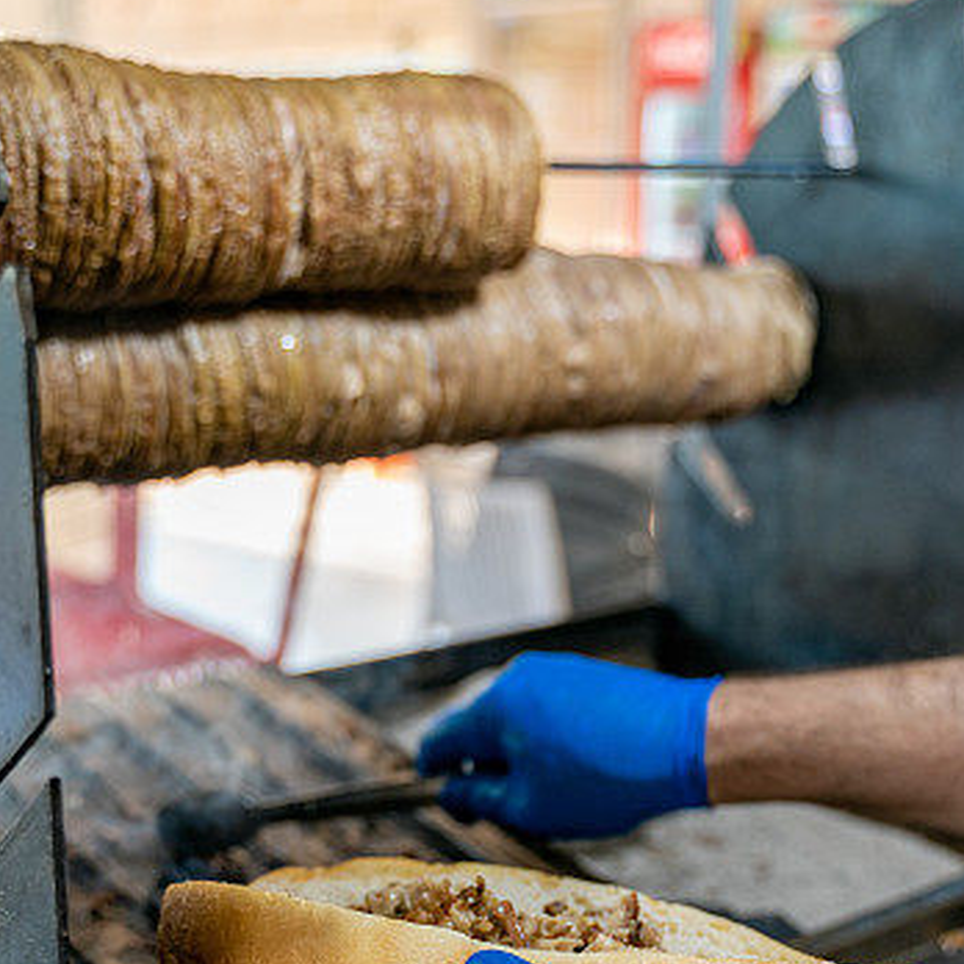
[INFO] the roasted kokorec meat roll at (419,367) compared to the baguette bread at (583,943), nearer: baguette bread
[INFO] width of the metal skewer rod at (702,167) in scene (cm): 0.9
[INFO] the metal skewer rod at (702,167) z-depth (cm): 106.5
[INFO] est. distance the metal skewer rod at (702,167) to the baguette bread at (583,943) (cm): 50.5
